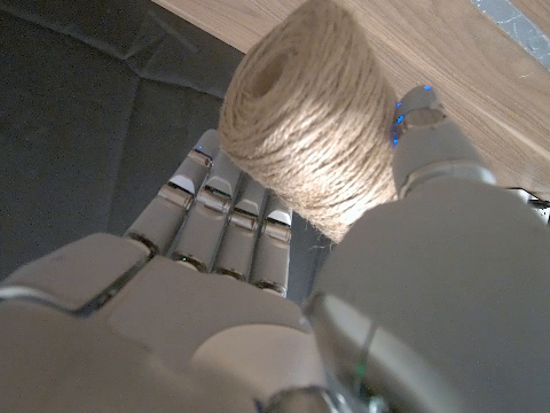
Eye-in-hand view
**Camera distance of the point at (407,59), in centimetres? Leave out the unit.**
38.7

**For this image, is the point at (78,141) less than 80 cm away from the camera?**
yes

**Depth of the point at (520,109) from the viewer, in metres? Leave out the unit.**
0.432

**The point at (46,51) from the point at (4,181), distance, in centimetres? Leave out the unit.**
19.0

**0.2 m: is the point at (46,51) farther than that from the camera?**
yes

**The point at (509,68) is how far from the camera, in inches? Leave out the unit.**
14.4

